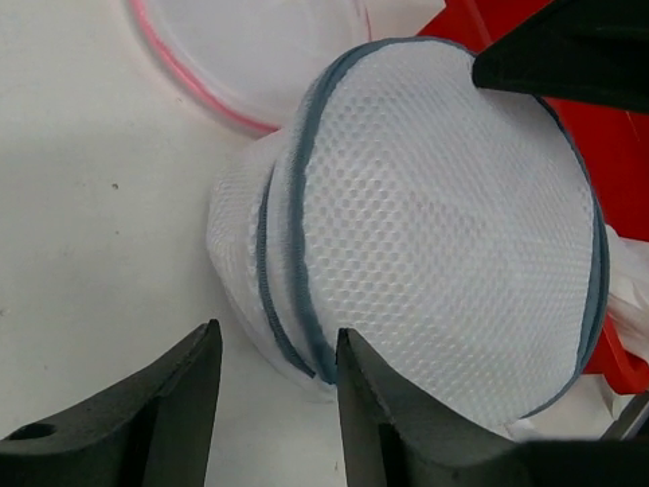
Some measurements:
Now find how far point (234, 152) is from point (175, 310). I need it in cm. 9.6 centimetres.
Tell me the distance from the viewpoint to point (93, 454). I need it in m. 0.059 metres.
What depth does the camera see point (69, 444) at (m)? 0.064 metres.
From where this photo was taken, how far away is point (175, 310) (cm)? 24.2 centimetres.
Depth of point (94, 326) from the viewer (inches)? 8.6 inches.
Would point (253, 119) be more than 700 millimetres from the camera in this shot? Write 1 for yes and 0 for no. 0
